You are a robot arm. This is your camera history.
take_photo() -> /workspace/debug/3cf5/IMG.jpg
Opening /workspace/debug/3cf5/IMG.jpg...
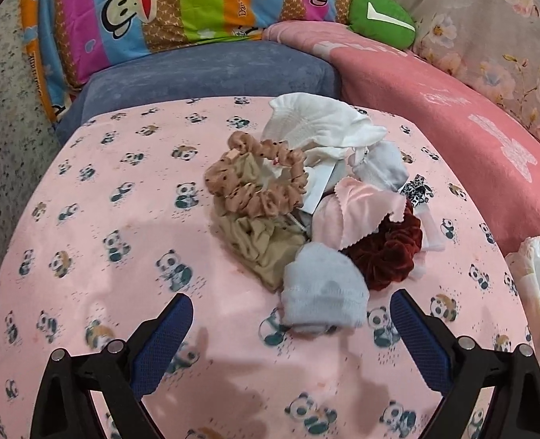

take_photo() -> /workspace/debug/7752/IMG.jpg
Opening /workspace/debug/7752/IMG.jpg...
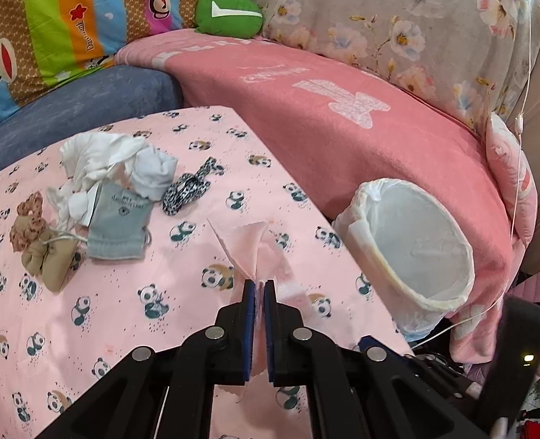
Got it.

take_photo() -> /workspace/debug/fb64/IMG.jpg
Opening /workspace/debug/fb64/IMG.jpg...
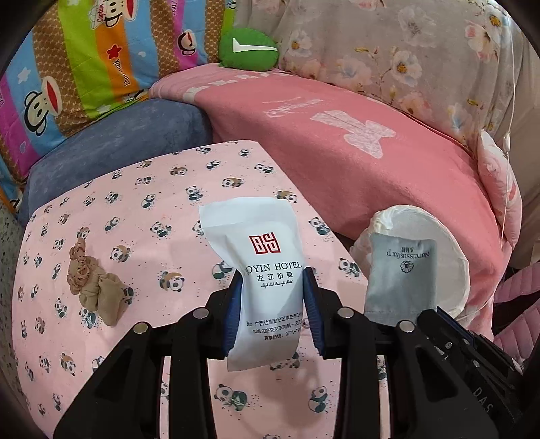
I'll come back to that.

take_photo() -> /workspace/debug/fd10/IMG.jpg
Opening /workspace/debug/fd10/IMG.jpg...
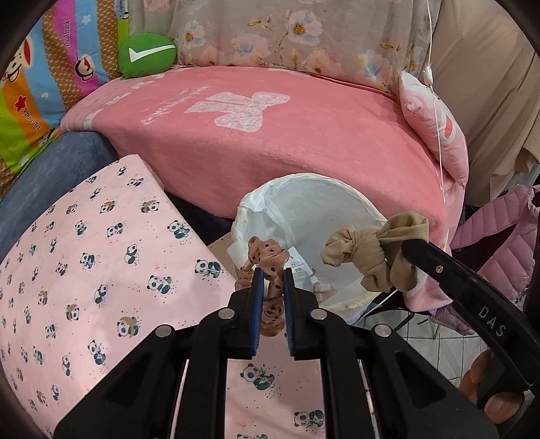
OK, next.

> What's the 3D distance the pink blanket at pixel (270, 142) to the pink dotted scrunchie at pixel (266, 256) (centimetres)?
Around 30.7 cm
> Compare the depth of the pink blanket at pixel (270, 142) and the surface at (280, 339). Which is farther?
The pink blanket at pixel (270, 142)
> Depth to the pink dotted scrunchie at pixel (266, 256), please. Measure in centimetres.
Around 13.0 cm
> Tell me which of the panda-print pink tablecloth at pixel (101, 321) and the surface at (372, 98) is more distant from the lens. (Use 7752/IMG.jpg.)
The surface at (372, 98)
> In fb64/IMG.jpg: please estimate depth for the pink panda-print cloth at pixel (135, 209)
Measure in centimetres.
Around 29.8 cm
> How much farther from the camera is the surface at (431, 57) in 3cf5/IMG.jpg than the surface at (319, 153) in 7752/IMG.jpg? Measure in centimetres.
31.4 cm
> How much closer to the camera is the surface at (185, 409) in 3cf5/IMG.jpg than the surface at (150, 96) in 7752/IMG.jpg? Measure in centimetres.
46.9 cm
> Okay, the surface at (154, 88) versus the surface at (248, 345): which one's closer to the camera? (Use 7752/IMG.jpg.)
The surface at (248, 345)
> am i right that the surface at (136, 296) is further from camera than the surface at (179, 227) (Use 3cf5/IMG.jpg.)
No
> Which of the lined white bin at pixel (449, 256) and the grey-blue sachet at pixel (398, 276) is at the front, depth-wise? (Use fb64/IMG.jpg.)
The grey-blue sachet
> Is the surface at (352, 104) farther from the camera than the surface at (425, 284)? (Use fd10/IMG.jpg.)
Yes
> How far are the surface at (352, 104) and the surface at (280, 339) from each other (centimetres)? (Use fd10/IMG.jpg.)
Around 67.8 cm
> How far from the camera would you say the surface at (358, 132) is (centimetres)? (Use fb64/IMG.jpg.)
Around 49.2 cm
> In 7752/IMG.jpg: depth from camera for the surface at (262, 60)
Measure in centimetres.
Around 65.4 cm
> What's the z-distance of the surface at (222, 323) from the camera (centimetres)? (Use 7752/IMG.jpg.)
Around 8.6 cm
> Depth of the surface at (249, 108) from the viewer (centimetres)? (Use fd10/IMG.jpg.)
Around 47.2 cm
